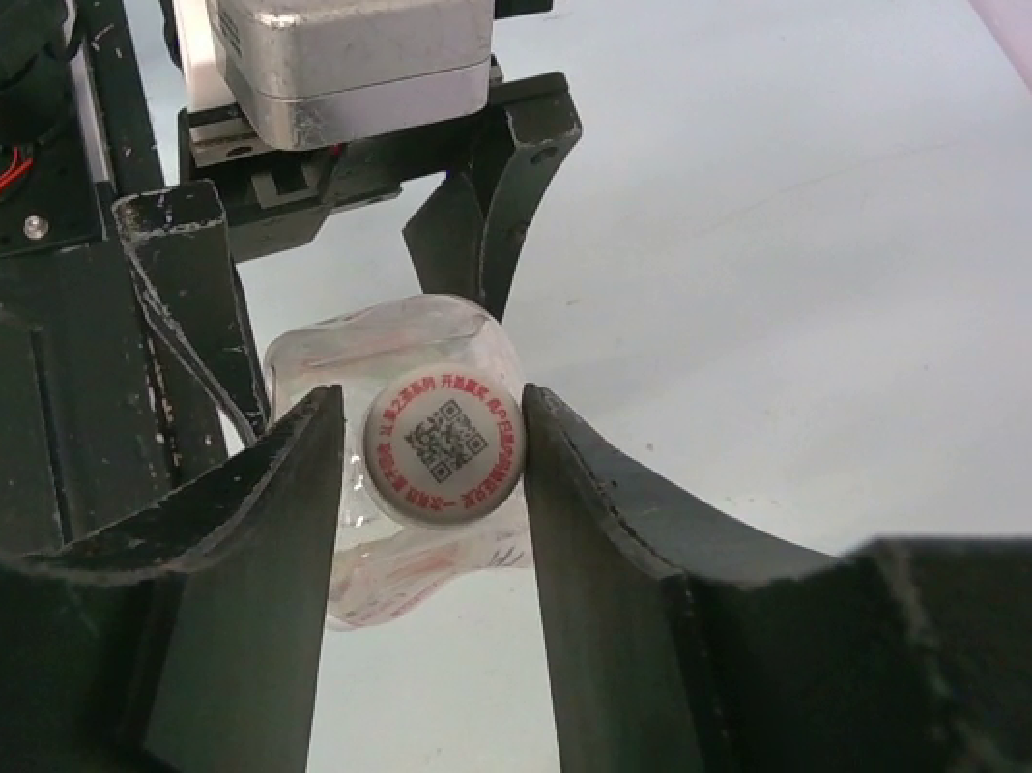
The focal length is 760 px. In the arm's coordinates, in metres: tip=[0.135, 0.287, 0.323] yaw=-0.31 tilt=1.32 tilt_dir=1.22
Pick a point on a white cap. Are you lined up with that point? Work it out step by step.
White cap: at (447, 429)
Where the gripper would land if lowered straight down: (429, 399)
Offset right in the image ≈ 0.002 m
Offset up in the image ≈ -0.009 m
Image right, in the arm's axes = (cos(yaw), sin(yaw)) = (cos(-0.31), sin(-0.31)) = (0.952, -0.305)
Image up, in the arm's axes = (-sin(yaw), cos(yaw)) = (0.305, 0.952)
Move = offset right * image right + offset up * image up = 0.002 * (0.952, -0.305) + (-0.009) * (0.305, 0.952) = (-0.001, -0.009) m
Goal = tip + move = (0.135, 0.287) + (-0.001, -0.009) = (0.134, 0.278) m
Length of the move = sqrt((-0.001)^2 + (-0.009)^2) = 0.009 m
Lined up (within 0.02 m)? 0.009 < 0.02, so yes
